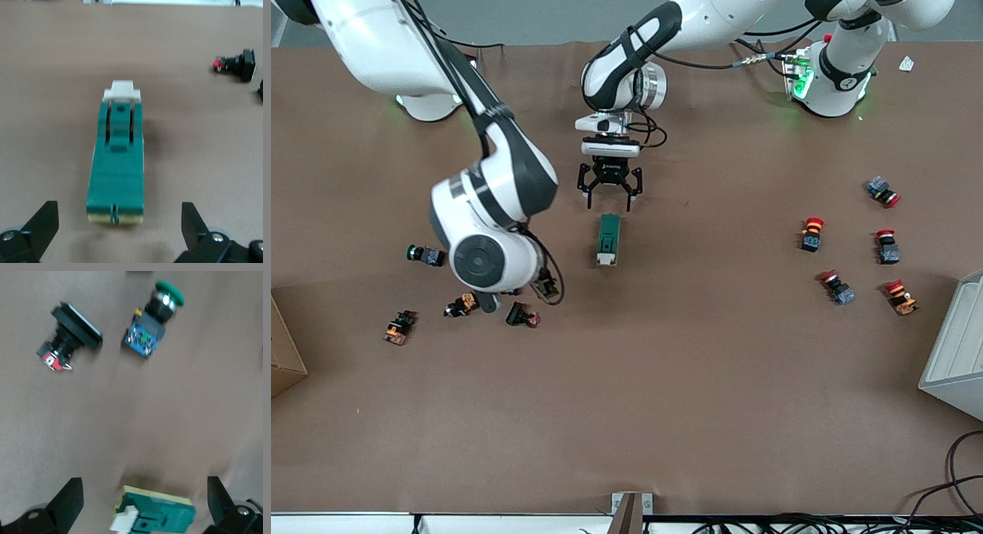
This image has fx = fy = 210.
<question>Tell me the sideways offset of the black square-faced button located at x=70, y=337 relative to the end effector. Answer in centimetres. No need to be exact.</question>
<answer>8 centimeters to the left.</answer>
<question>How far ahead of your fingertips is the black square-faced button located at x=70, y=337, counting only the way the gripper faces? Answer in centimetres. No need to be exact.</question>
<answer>6 centimeters.</answer>
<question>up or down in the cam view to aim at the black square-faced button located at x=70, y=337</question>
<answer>Up.</answer>
